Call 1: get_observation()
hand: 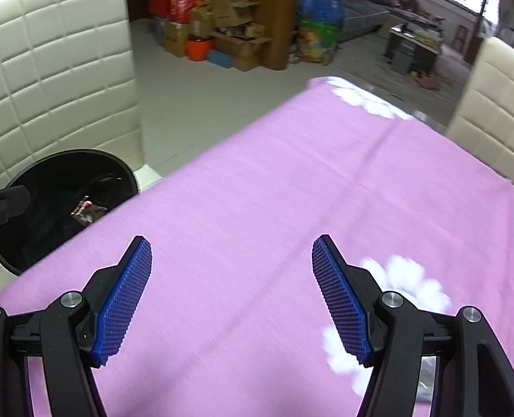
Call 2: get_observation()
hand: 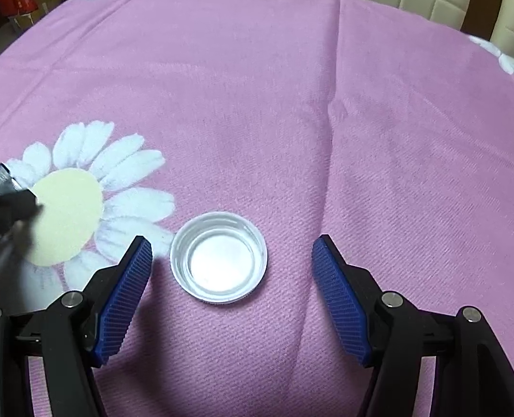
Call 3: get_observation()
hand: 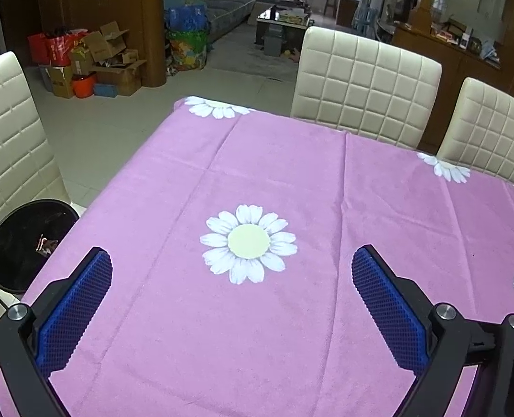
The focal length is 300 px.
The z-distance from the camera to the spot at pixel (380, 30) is 3297 millimetres.
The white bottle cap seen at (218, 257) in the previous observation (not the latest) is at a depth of 125 millimetres.
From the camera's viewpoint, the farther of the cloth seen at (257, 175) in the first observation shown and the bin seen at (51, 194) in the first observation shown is the bin.
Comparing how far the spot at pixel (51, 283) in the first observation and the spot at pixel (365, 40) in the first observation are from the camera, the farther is the spot at pixel (365, 40) in the first observation.
